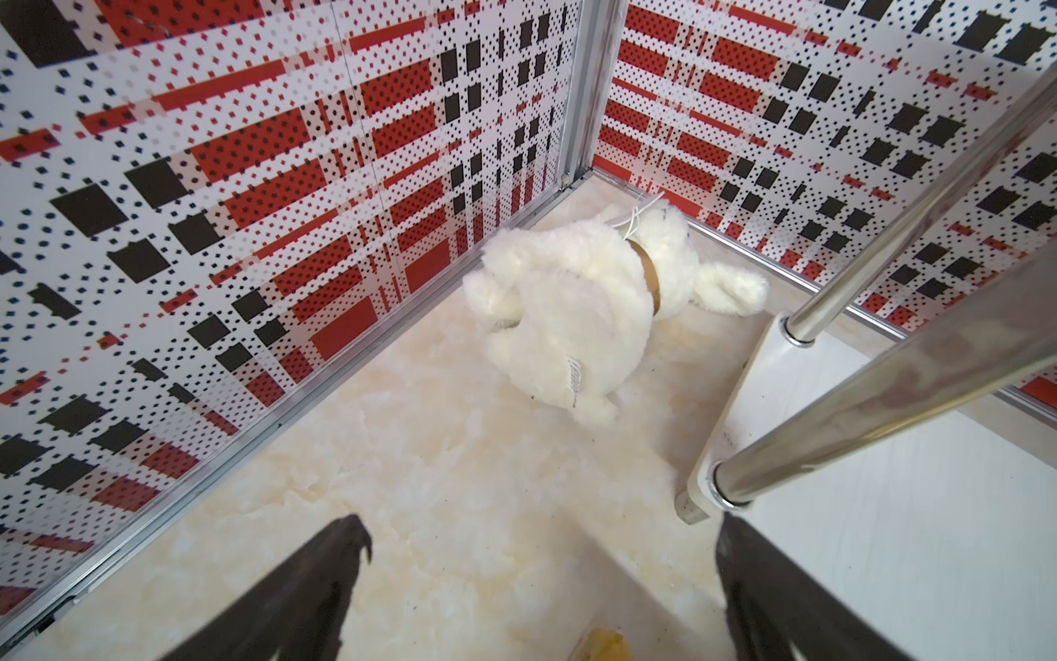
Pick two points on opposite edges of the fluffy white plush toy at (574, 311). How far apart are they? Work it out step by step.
True size ≈ 21.1 cm
Endpoints: (498, 368), (688, 227)
Apparent size = √((688 - 498)² + (368 - 227)²) = 237 px
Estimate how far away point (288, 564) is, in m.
0.08
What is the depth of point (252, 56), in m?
0.21
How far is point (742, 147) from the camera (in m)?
0.47
